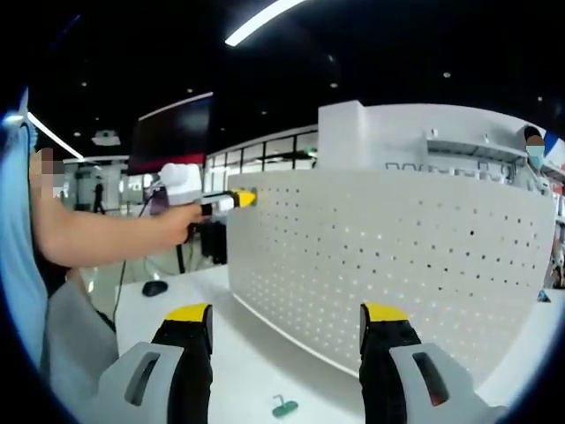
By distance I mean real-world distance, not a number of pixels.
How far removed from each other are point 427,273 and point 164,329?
0.270m

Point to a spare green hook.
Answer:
(285,406)

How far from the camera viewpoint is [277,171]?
36.3 cm

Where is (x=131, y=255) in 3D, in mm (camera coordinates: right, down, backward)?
(-282, 68, -252)

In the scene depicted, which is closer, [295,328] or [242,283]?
[295,328]

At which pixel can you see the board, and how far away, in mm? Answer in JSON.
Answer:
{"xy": [388, 256], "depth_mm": 223}

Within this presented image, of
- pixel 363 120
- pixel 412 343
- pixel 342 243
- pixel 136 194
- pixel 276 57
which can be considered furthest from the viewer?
pixel 136 194

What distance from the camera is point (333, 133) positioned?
103.54 inches

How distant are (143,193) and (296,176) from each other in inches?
208.04

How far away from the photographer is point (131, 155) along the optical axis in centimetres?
75.1

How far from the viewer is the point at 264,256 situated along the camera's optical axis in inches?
16.28

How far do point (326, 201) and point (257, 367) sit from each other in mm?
342

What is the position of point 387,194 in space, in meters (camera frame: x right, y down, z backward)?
(0.134, -0.031, -0.220)

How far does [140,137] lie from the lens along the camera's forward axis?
28.56 inches

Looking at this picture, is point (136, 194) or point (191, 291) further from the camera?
point (136, 194)

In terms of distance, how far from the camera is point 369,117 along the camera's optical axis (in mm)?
2375

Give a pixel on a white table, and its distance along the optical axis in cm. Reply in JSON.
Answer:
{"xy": [265, 372], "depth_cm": 26.9}

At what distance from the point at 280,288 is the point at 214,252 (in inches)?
103.68

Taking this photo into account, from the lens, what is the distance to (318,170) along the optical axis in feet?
0.974

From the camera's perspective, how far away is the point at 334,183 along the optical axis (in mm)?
278
